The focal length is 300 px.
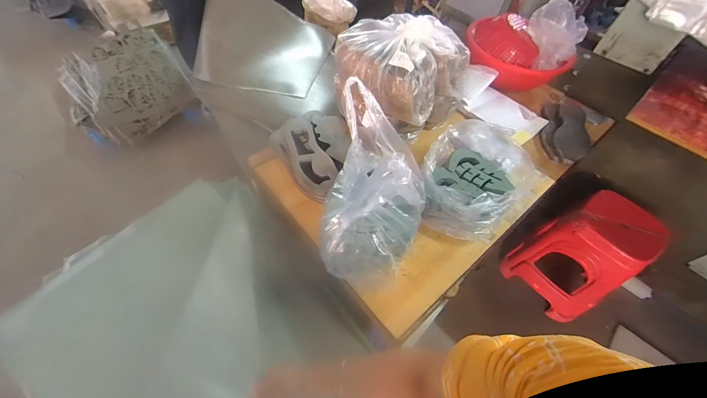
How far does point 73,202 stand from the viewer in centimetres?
179.7

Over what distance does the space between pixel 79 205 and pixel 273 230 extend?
1.758 m

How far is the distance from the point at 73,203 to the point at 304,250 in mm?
1818

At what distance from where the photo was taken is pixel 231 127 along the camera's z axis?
1.511 metres

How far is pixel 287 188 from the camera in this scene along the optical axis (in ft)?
2.730

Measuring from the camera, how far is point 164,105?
1.913 m

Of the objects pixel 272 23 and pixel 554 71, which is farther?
pixel 272 23

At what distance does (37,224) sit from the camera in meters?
1.626

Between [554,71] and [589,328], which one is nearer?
[554,71]

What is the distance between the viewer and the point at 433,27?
0.866 metres

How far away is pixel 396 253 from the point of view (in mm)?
635

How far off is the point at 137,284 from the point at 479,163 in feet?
3.729

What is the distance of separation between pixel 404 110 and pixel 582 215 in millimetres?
904

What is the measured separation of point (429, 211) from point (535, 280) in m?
0.961

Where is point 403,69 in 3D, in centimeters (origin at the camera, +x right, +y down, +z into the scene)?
(13.7, -35.2, 80.8)

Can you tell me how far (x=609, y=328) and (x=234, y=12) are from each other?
8.335ft

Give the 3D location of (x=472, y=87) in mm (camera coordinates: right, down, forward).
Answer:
(451, -423, 1128)

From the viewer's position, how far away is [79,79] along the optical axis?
1947 mm

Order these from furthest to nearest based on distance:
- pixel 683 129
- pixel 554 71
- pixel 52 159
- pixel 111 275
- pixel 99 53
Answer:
pixel 99 53 → pixel 52 159 → pixel 554 71 → pixel 111 275 → pixel 683 129

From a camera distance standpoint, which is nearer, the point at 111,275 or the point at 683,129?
the point at 683,129

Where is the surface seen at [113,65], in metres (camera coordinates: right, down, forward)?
(-1.652, -0.918, 2.041)

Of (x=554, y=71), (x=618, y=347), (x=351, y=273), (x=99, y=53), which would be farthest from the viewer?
(x=99, y=53)

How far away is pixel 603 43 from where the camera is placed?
1.137 m
